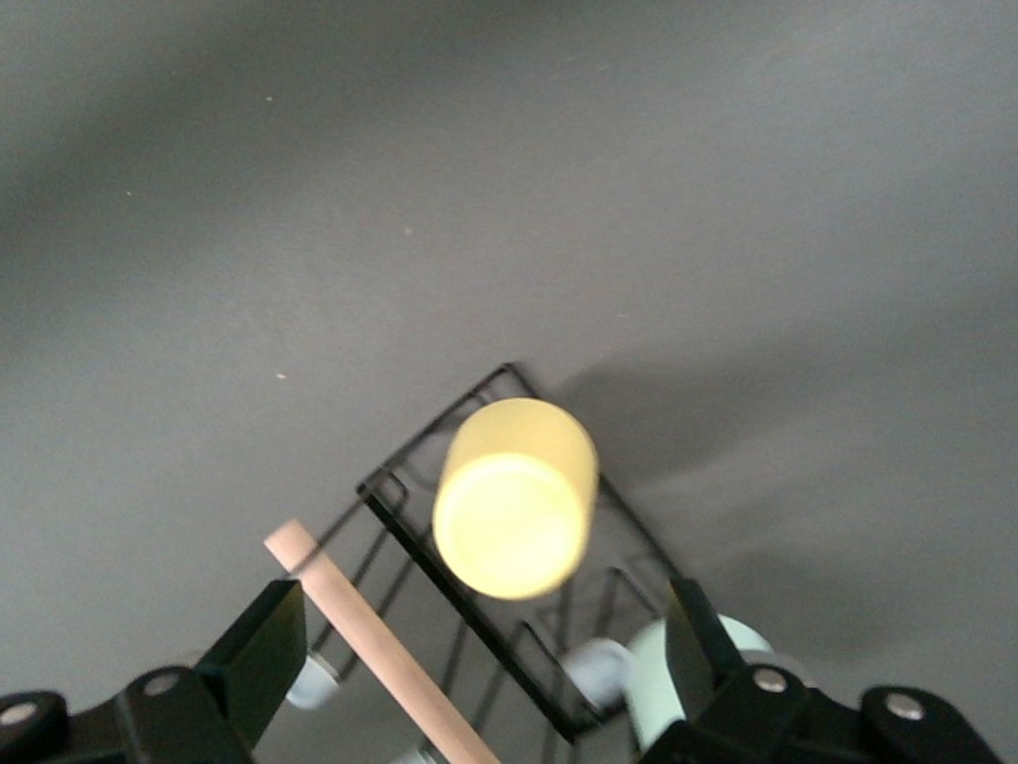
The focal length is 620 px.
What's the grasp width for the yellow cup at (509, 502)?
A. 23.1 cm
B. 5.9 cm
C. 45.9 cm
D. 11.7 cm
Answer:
B
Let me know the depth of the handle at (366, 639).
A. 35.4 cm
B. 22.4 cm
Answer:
B
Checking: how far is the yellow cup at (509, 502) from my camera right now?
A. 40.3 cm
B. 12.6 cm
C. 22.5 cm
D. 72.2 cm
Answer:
C
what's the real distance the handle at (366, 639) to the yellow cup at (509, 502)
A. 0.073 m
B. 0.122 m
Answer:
A
